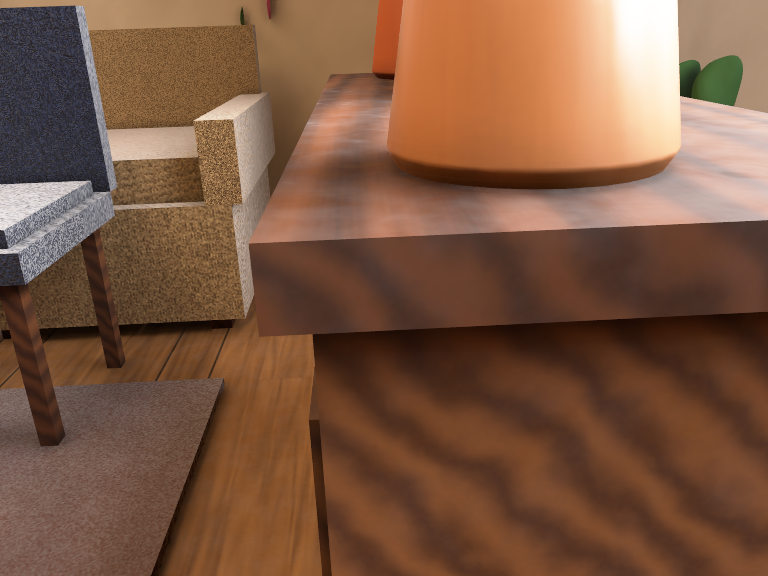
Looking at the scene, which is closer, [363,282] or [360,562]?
[363,282]

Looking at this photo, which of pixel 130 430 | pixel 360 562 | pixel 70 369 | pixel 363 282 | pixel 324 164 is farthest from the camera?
pixel 70 369

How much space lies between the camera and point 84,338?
6.168ft

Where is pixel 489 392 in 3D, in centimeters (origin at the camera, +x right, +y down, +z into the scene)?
(4.9, 4.9, 30.5)

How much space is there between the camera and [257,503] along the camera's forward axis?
1.193 meters

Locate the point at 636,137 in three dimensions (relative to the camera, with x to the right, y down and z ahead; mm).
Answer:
(122, -73, 315)

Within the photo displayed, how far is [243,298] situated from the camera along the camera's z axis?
1.840m

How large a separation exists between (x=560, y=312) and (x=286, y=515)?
3.296 feet

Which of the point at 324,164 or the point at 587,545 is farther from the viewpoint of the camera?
the point at 324,164

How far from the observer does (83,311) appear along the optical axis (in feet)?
5.974

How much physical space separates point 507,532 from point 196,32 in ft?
7.484

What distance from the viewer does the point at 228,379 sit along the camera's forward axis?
1628 millimetres

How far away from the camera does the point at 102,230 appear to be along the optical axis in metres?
1.740

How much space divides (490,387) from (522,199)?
0.089 meters

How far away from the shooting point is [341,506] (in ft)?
1.067

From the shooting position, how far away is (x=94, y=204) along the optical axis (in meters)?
1.503

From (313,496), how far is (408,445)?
95.5 cm

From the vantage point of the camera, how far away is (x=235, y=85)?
2324 mm

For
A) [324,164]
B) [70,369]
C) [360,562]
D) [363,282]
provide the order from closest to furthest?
[363,282], [360,562], [324,164], [70,369]

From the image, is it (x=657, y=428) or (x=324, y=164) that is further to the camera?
(x=324, y=164)

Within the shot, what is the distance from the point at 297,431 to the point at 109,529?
0.421m

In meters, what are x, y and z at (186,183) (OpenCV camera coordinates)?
(-0.530, -0.281, 1.754)

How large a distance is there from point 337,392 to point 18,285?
1128 millimetres
